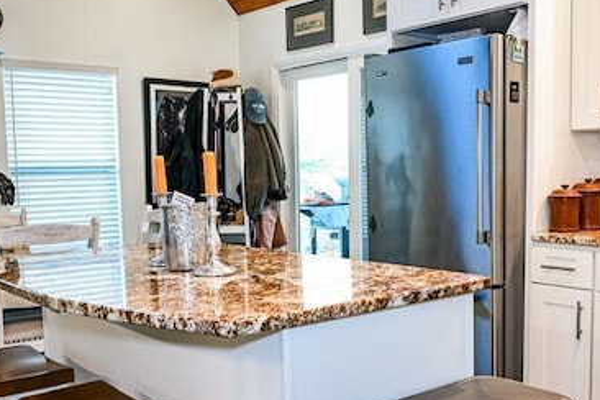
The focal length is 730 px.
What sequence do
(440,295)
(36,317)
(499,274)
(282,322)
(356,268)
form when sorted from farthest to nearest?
1. (36,317)
2. (499,274)
3. (356,268)
4. (440,295)
5. (282,322)

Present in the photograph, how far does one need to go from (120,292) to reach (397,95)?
2.00 metres

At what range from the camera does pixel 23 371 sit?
2.17 meters

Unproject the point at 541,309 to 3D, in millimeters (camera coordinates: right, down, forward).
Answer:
(1043, 470, 3052)

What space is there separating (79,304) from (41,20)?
3449 mm

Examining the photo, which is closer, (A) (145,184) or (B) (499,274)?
(B) (499,274)

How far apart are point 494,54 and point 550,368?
4.42 ft

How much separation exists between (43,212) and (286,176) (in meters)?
1.59

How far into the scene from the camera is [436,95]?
3243 mm

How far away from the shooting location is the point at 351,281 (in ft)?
6.10

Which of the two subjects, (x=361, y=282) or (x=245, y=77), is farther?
(x=245, y=77)

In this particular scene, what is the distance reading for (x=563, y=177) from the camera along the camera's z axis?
3220mm

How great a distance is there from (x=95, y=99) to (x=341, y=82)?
1622mm

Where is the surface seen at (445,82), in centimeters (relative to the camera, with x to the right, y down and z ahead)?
(64, -52, 320)

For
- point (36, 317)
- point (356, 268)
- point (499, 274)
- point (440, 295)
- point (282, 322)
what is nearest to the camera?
point (282, 322)

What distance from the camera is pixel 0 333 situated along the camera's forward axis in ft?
10.9

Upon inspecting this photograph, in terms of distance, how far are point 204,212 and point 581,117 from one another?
75.3 inches

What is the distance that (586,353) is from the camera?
287 centimetres

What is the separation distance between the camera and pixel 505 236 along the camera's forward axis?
3.09 meters

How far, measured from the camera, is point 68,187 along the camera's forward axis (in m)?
4.80

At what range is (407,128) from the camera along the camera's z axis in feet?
11.2

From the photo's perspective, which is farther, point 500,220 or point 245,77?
point 245,77

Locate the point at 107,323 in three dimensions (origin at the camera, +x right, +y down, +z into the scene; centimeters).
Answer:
(-57, 37, 218)
